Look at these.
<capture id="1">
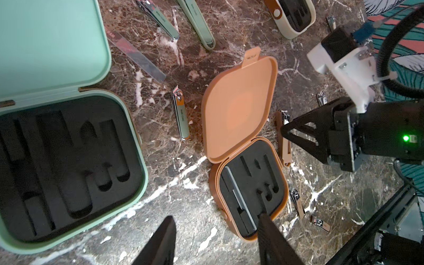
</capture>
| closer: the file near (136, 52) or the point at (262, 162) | The file near (136, 52) |
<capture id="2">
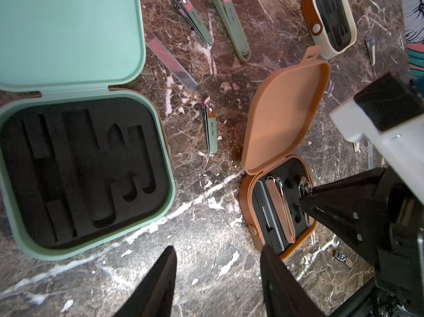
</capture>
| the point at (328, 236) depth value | 288mm |
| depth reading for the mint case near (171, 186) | 164mm |
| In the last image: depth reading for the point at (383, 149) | 119mm |
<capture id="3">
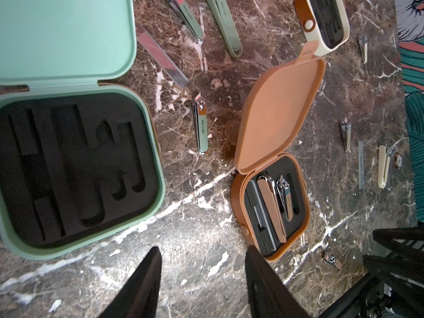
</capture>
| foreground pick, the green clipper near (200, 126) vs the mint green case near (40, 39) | The mint green case |
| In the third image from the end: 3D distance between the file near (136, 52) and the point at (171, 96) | 59mm |
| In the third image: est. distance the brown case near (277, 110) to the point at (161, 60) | 125mm |
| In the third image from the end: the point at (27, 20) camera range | 124mm |
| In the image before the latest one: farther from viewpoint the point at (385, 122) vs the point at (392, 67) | The point at (392, 67) |
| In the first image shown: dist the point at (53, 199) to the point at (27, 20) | 128mm |
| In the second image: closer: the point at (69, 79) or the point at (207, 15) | The point at (69, 79) |
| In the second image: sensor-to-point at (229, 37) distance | 218mm |
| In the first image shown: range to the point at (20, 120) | 144mm |
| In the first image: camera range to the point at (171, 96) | 215mm |
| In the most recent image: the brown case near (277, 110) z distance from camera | 180mm |
